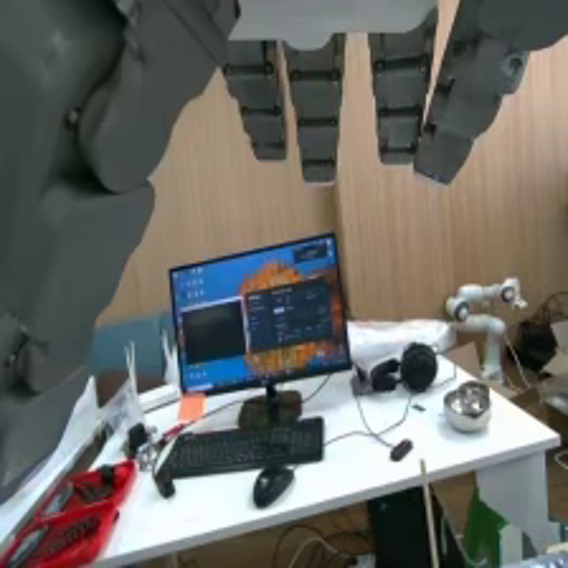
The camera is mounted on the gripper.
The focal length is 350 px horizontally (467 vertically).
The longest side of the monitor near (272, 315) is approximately 0.534m.
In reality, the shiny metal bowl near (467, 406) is 0.107m wide.
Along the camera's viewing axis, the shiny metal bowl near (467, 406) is 0.856m out.
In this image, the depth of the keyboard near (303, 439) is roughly 0.924m.
